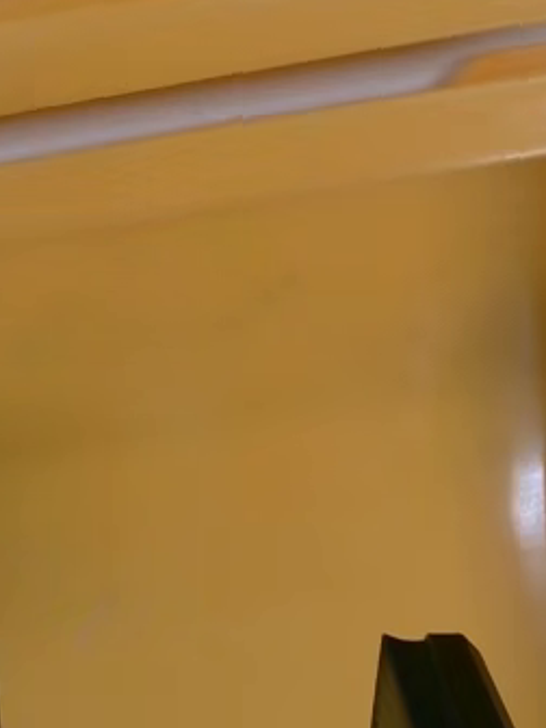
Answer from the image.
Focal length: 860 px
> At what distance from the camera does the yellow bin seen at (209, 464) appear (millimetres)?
Depth: 248 mm.
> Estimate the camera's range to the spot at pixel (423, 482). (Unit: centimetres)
Around 25.9 cm.
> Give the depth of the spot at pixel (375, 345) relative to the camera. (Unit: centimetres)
I'd estimate 23.7 cm.
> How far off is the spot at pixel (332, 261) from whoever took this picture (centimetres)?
The depth is 22.5 cm.
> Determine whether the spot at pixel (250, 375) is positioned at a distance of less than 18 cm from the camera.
nope
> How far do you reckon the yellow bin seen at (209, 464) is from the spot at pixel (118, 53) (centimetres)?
Roughly 13.9 cm in a straight line.
